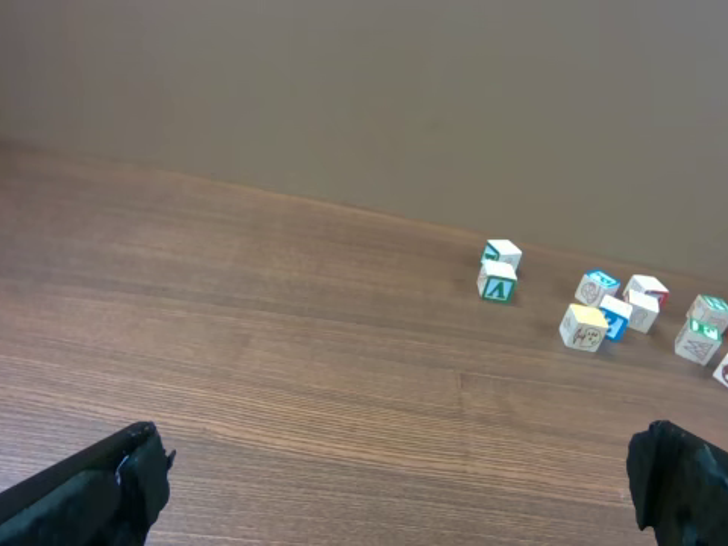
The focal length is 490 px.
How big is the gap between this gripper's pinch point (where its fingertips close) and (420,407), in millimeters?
262

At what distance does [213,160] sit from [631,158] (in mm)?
508

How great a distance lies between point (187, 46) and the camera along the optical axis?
1.824 ft

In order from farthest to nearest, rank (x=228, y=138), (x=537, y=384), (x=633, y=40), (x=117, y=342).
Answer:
1. (x=228, y=138)
2. (x=633, y=40)
3. (x=537, y=384)
4. (x=117, y=342)

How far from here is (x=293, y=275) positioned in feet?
1.546

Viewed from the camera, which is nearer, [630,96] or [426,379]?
[426,379]

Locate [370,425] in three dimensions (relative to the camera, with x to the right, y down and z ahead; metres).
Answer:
(0.005, 0.101, 0.327)

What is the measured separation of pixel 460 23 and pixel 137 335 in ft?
1.425

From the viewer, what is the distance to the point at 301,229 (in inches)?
21.85

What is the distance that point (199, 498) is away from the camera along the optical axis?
0.267 metres

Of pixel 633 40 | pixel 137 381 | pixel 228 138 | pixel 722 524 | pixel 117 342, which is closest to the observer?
pixel 722 524

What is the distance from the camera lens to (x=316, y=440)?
12.19 inches

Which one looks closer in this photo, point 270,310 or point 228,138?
point 270,310

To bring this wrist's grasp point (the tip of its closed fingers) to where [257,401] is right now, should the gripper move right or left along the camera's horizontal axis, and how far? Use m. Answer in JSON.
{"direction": "left", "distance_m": 0.077}

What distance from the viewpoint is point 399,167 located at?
0.600m

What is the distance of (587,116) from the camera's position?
21.57 inches

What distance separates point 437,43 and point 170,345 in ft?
1.329

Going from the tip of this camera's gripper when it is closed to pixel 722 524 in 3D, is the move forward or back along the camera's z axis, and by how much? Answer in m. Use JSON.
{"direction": "back", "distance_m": 0.026}

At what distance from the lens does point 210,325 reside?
390 mm

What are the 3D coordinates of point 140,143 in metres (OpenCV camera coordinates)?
(-0.268, -0.156, 0.617)

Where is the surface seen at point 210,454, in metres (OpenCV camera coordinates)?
(-0.088, 0.104, 0.291)

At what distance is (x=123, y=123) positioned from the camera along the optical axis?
607 millimetres

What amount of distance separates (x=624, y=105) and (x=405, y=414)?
442 mm

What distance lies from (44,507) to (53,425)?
26.5 cm

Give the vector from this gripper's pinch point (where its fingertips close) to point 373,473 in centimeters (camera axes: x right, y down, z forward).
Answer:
(-0.1, 8.6, 20.0)

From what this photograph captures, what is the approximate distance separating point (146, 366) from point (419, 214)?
38.4cm
